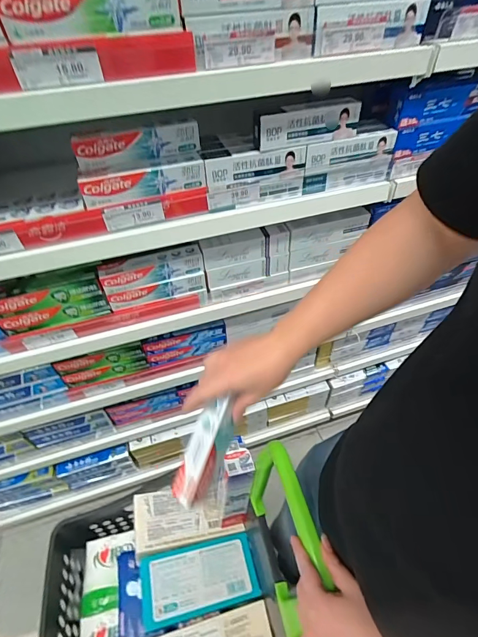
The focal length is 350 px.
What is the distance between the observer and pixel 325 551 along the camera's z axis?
0.438m

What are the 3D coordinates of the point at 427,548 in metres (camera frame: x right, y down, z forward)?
(0.152, 0.186, 0.282)

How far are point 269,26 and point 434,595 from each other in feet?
2.138

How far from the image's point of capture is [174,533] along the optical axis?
714 millimetres

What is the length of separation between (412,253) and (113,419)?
35.36 inches

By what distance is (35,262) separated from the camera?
590mm

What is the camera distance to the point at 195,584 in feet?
2.186

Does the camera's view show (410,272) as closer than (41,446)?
Yes

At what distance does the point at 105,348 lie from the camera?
30.29 inches

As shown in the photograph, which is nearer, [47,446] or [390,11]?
[390,11]

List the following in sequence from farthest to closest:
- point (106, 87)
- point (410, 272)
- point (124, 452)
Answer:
point (124, 452) → point (106, 87) → point (410, 272)

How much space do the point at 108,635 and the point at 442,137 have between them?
3.851 feet

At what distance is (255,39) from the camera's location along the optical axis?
475 mm

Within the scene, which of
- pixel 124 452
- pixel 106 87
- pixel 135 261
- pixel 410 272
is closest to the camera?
pixel 410 272

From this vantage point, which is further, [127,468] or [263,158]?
[127,468]

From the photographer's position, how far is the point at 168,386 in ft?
3.108

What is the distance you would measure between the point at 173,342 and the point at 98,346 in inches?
7.00

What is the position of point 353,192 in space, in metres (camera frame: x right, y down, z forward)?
(0.229, -0.252, 0.696)

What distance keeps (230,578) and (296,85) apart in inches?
34.52

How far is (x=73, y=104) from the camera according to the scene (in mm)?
450

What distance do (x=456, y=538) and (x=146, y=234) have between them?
0.578 metres

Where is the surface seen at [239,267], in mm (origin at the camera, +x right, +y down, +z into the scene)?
(2, -111, 768)

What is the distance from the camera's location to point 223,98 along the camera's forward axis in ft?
1.620
